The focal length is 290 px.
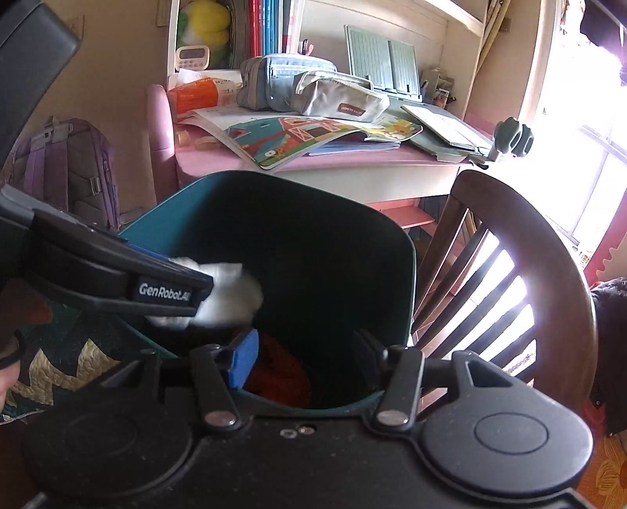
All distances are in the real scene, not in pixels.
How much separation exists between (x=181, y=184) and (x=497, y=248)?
17.17 inches

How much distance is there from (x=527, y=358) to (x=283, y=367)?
31.4 cm

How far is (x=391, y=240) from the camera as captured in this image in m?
0.277

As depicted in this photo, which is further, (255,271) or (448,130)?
(448,130)

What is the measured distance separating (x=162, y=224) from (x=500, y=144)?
1.954 ft

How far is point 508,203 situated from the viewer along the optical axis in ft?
1.111

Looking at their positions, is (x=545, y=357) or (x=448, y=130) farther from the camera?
(x=448, y=130)

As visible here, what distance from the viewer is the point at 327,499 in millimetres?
37

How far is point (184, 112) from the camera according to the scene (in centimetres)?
44.0

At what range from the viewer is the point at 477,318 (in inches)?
15.01

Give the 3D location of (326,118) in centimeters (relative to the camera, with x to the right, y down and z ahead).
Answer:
(2.8, -24.3, 43.5)

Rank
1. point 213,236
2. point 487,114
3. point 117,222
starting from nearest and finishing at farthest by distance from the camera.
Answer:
point 213,236, point 117,222, point 487,114

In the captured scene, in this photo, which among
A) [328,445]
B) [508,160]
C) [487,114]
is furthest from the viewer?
[487,114]

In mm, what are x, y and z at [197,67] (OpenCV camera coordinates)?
(-244, -434, 492)

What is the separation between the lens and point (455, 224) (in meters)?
0.473

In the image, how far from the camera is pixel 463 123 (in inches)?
28.26

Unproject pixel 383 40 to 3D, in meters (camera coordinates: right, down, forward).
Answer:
(0.236, -0.724, 0.703)

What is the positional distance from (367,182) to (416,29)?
0.909 m

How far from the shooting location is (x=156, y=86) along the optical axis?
1.469ft

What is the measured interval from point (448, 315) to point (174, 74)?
0.719 metres

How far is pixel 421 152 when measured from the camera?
1.604 ft

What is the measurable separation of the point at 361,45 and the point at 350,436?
3.106 feet

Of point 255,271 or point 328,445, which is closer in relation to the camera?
point 328,445
